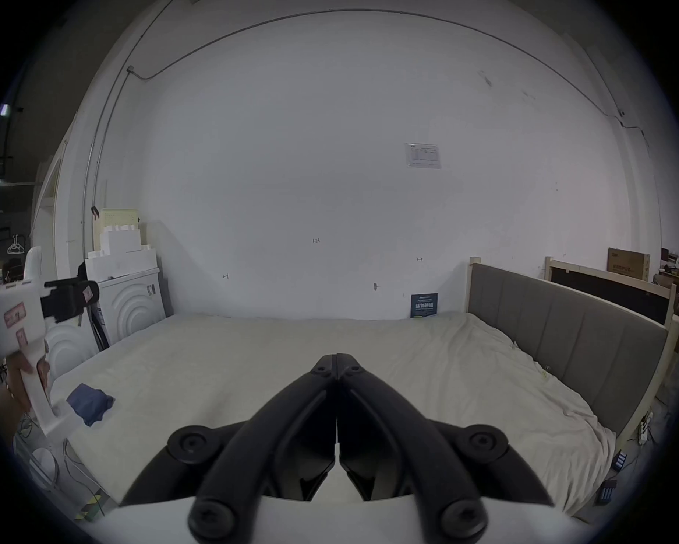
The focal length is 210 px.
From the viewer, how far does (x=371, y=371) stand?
668 mm

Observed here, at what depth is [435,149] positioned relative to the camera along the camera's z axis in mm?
1070

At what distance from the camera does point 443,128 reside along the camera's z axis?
1033 millimetres

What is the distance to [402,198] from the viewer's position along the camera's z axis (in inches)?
44.92

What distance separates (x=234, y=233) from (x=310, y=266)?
0.551 meters

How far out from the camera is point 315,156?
1.129 meters

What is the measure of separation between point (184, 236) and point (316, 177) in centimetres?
106.2

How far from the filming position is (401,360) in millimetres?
719

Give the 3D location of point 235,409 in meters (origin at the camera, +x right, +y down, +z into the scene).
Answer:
(-0.297, 0.397, 0.469)

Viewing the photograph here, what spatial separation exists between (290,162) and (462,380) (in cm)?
136.8

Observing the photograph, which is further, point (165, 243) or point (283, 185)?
point (165, 243)

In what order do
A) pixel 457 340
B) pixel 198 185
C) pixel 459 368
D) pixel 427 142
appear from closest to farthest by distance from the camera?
pixel 459 368 → pixel 457 340 → pixel 427 142 → pixel 198 185

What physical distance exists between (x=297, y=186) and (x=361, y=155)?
1.393ft

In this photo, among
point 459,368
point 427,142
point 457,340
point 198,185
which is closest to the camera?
point 459,368

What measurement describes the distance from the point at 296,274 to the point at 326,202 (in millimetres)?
461

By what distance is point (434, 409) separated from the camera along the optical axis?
0.453 m

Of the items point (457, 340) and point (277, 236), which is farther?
point (277, 236)

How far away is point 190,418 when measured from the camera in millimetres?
395

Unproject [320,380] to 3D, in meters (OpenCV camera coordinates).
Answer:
(-0.008, 0.047, 0.084)

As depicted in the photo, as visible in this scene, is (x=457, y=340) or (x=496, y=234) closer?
(x=457, y=340)

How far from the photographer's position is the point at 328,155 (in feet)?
3.685

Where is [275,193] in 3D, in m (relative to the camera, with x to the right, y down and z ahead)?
(-0.388, -0.477, 1.179)

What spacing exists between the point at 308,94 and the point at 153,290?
1.759 m
